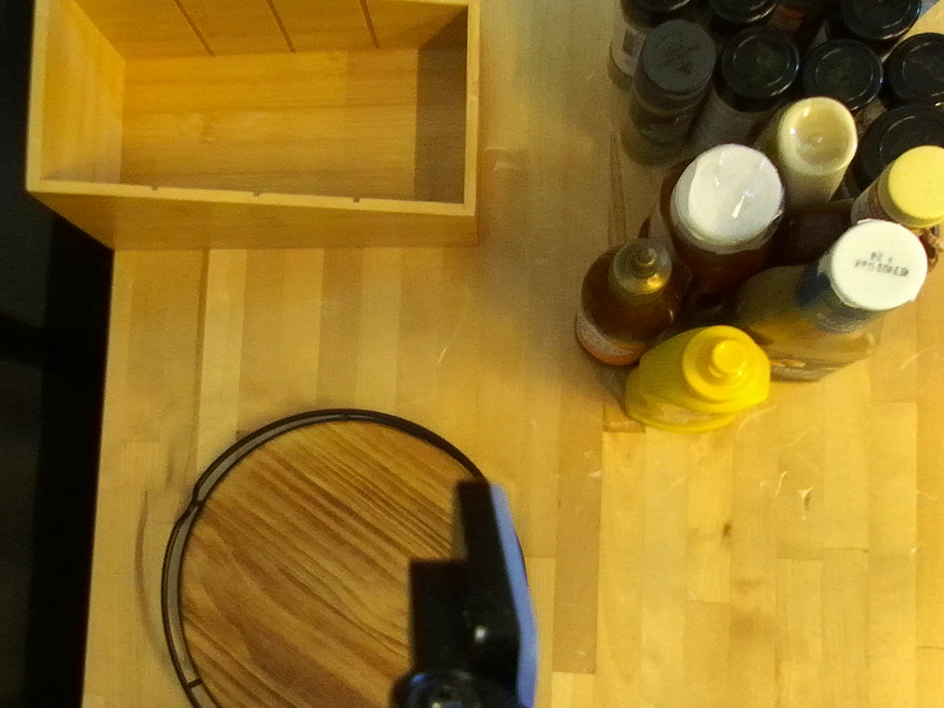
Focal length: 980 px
The real width of the white cap at (724, 206) is roughly 5.5 cm.
Of the yellow bottle at (699, 377) and the wooden box at (253, 119), the more remote from the camera is the wooden box.
